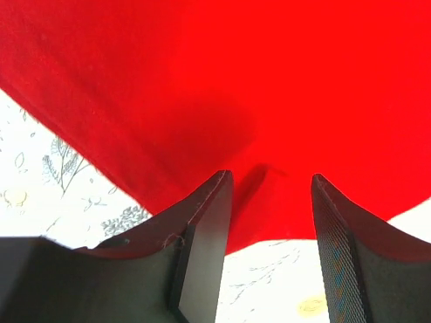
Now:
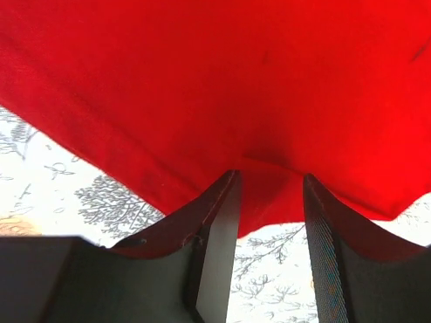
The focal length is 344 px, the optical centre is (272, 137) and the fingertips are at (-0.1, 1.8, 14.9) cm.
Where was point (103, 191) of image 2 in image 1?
[128, 222]
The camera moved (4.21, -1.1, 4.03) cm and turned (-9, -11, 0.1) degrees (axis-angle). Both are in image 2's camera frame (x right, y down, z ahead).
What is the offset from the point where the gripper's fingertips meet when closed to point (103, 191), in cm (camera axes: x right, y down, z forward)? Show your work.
Same point in image 1: (128, 222)
Lens distortion: small
Corrected for the turn = (128, 222) rotated by (9, 11, -0.1) degrees = (203, 163)
Parallax in x = 203 - 103 = 100 px
Pixels from centre = 203 - 272 = -69 px
Depth = (focal length × move right - pixels from centre × move ahead) / parallax = (344 × 4.21 - (-69) × 4.03) / 100 = (1448.24 - (-278.07)) / 100 = 1726.31 / 100 = 17.3 cm
Right of the camera = (x - centre x) × depth / focal length = (103 - 272) × 17.3 / 344 = -8.5 cm
Down from the camera = (y - centre y) × depth / focal length = (191 - 137) × 17.3 / 344 = 2.7 cm
From the fingertips = (right, down, depth) - fingertips = (-8.5, 2.7, 17.3) - (-0.1, 1.8, 14.9) = (-8.4, 0.9, 2.4) cm
Between the fingers? no
